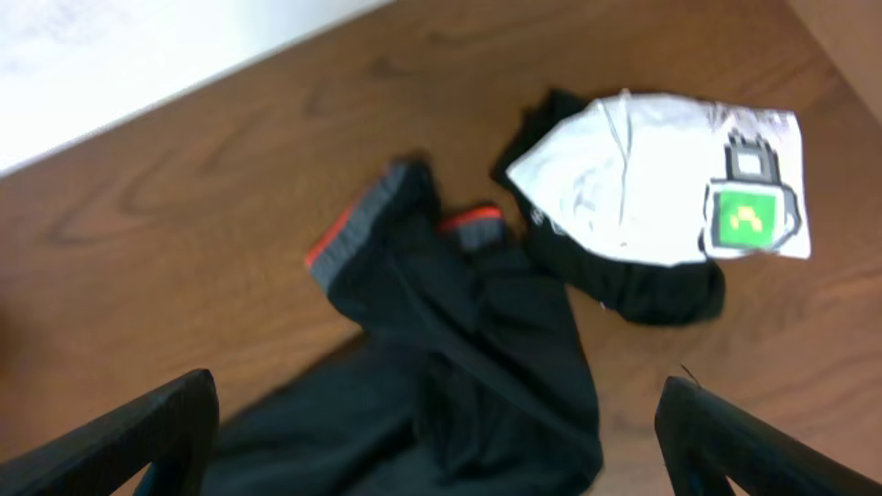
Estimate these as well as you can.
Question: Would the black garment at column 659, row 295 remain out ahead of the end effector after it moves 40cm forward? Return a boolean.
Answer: False

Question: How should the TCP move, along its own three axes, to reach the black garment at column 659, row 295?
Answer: 20.1cm right / 13.9cm down / 28.1cm forward.

